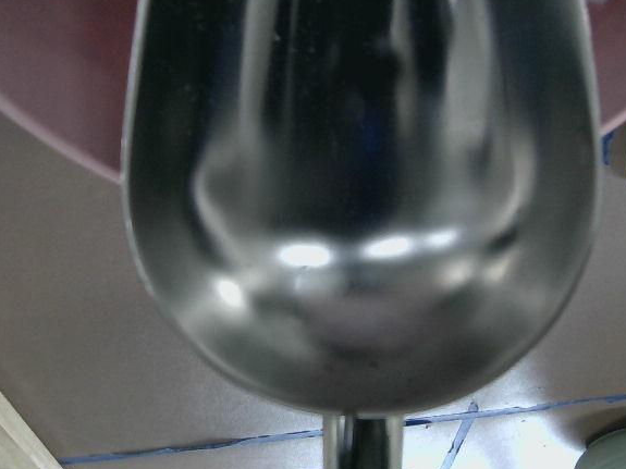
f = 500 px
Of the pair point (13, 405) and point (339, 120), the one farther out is point (13, 405).
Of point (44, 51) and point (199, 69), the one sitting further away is point (44, 51).
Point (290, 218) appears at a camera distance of 3.7 inches.
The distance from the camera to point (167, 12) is 3.8 inches.
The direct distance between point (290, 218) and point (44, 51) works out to 2.9 inches.
